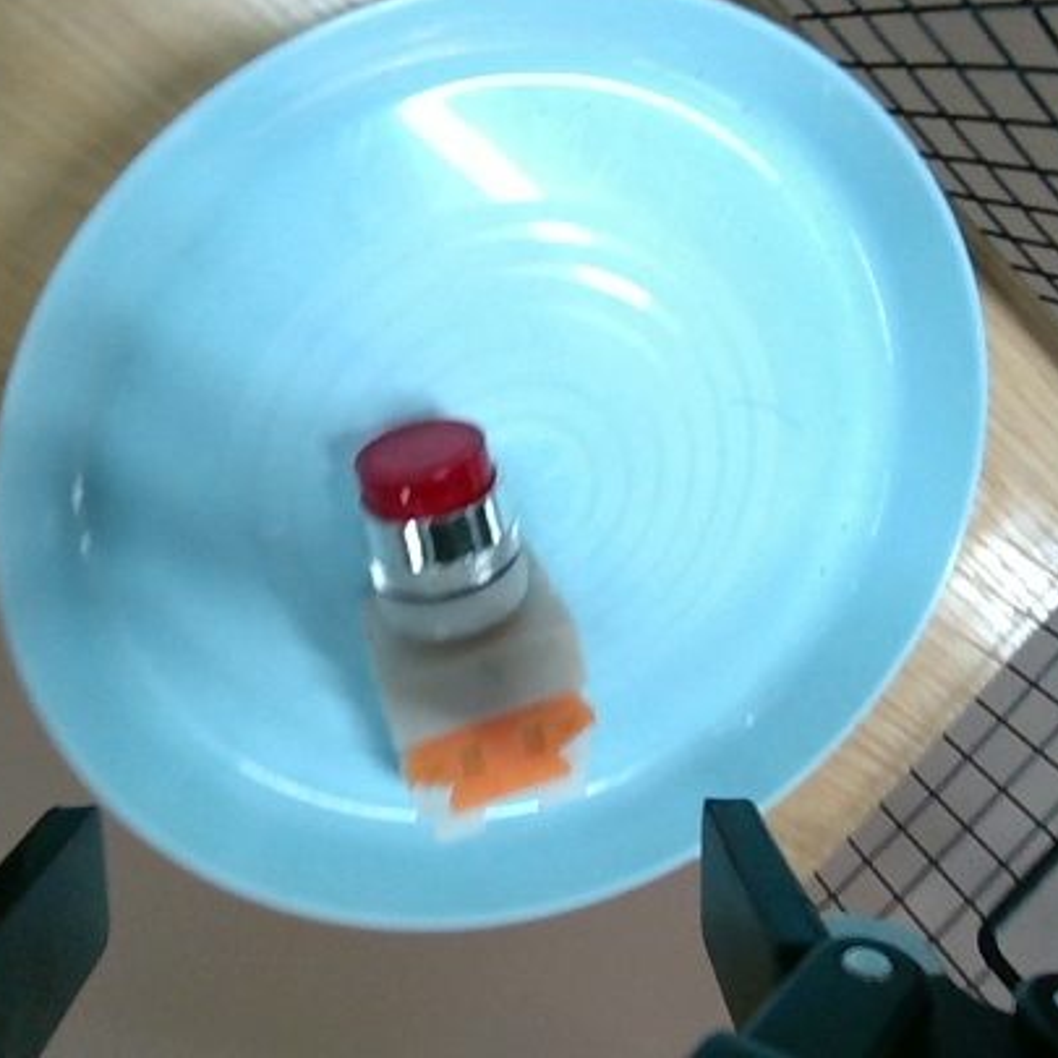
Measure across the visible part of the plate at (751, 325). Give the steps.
Actual size ≈ 18.2 cm
Edge pixels: (72, 762), (906, 136)
Size in the image = √((906 - 72)² + (762 - 136)²) = 1043 px
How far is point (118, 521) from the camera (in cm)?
17.9
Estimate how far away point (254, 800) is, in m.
0.202
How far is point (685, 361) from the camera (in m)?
0.199
